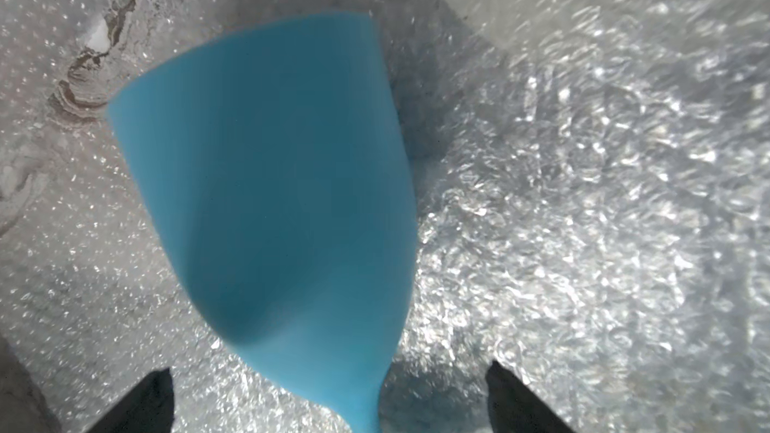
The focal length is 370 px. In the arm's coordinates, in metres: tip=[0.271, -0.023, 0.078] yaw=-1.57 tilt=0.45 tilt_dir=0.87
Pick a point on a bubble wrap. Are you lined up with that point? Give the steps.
Bubble wrap: at (646, 210)
Where the gripper would land: (346, 382)
Error right in the image ~ 0.085 m
Error up in the image ~ 0.038 m
Image right, in the arm's axes = (cos(yaw), sin(yaw)) = (cos(-1.57), sin(-1.57)) = (0.001, -1.000)
Image up, in the arm's axes = (-sin(yaw), cos(yaw)) = (1.000, 0.001)
Move = error right * image right + error up * image up = 0.085 * (0.001, -1.000) + 0.038 * (1.000, 0.001) = (0.038, -0.085) m
Goal = tip + move = (0.271, -0.023) + (0.038, -0.085) = (0.309, -0.108) m
Distance to move = sqrt(0.038**2 + (-0.085)**2) = 0.093 m
Lined up (within 0.02 m)? 0.093 >= 0.02, so no
